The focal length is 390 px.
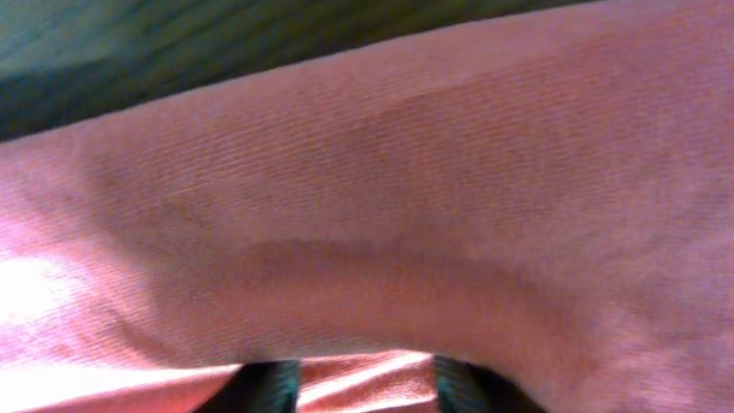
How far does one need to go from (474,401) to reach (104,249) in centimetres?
7.9

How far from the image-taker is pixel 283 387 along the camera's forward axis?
7.5 cm

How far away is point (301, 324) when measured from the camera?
8.3cm

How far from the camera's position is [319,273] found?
0.084 metres

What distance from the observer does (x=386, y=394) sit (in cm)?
9.8

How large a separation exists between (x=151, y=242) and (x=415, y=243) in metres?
0.056

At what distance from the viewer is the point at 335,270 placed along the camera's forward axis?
84 millimetres

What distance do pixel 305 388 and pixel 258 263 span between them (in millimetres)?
35

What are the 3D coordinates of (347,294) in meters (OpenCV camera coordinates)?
(-0.004, 0.019, 0.084)

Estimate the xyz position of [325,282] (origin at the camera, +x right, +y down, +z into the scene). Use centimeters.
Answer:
(-0.9, 1.6, 8.4)

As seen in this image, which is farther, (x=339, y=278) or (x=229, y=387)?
(x=339, y=278)

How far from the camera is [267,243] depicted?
0.275ft

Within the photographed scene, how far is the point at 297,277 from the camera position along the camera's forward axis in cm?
8.4

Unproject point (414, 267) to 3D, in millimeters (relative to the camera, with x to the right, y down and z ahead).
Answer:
(10, 13, 85)

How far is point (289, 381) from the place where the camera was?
0.261 feet

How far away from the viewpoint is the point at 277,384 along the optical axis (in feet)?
0.234

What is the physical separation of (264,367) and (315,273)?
0.85 inches

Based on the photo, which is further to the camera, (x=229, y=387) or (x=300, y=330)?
(x=300, y=330)

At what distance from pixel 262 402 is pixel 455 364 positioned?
36mm
